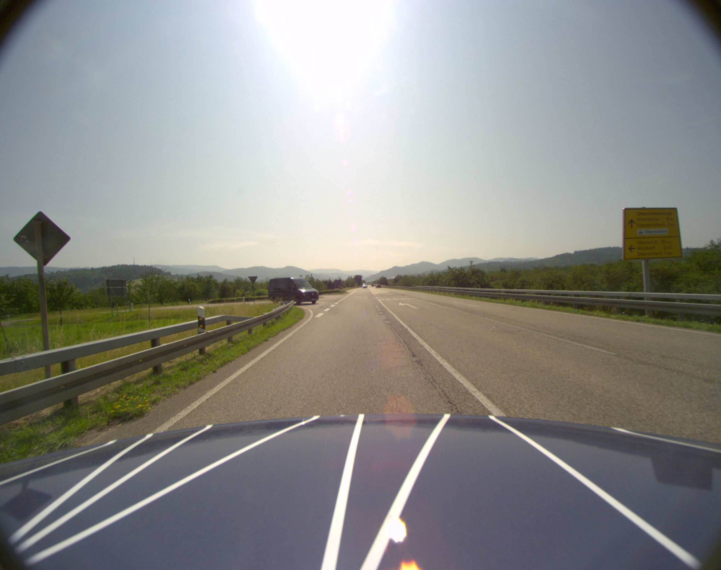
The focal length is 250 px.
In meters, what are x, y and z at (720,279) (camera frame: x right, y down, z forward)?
(28.60, -0.69, 20.20)

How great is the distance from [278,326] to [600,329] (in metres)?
11.0

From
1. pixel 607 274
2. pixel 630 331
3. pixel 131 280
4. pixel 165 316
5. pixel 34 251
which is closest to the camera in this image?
pixel 34 251

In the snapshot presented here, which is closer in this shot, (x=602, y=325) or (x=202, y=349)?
(x=202, y=349)

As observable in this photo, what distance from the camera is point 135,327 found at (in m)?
17.0

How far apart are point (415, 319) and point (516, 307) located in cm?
766

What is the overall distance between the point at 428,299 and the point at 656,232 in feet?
48.3

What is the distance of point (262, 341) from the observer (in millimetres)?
7764

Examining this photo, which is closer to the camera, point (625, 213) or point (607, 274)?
point (625, 213)

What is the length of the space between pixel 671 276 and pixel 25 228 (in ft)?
131

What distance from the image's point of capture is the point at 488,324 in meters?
9.35

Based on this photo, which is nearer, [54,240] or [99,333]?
[54,240]

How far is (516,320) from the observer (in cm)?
989

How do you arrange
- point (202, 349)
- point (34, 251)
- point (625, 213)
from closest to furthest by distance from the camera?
point (34, 251) < point (202, 349) < point (625, 213)

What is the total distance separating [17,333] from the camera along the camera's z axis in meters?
17.4

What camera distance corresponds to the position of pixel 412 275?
256ft

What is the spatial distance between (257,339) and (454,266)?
38842mm

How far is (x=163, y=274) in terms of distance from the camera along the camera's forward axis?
5219 centimetres

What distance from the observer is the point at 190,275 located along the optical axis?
2473 inches

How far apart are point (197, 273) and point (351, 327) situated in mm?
76854

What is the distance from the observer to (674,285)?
2199 centimetres

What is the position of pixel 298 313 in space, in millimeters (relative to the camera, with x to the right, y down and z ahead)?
(-3669, 1475, 14586)

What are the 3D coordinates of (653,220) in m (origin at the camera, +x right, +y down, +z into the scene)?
(11.29, -2.63, 9.81)
